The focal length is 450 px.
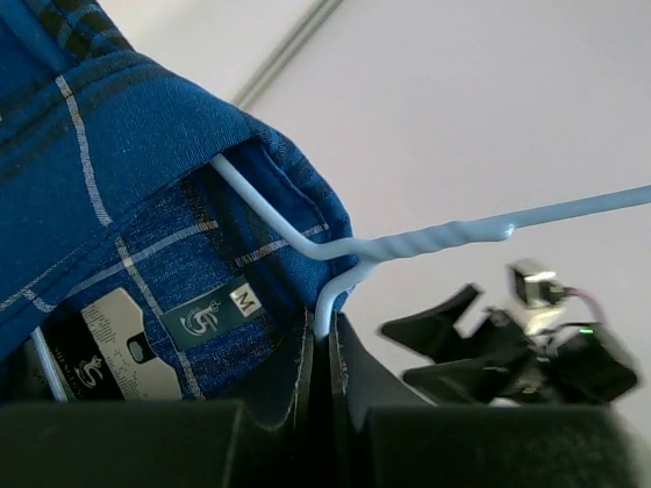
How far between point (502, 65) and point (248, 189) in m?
0.751

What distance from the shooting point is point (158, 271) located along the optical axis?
0.145 m

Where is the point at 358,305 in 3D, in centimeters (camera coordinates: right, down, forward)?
(7.1, 13.2, 97.6)

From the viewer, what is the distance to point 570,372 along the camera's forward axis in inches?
17.58

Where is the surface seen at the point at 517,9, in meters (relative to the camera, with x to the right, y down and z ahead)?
(0.310, -0.378, 0.729)

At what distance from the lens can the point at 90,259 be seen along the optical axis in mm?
133

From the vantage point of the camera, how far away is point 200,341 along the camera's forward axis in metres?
0.146

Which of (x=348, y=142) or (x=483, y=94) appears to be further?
(x=348, y=142)

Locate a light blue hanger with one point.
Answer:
(421, 243)

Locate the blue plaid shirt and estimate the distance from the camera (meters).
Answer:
[72, 179], 0.134 meters

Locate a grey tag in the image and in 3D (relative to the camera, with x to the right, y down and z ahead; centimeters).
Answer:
[107, 347], at (-7.1, 3.4, 14.6)

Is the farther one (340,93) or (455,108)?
(340,93)

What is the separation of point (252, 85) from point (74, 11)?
89.8cm

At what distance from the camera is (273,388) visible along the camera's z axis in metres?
0.080

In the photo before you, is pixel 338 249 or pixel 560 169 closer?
pixel 338 249

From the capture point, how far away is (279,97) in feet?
3.221

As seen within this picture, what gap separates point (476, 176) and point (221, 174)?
737mm

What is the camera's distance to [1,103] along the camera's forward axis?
15.8 centimetres

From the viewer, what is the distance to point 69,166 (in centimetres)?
13.4

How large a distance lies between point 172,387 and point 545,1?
80.9cm
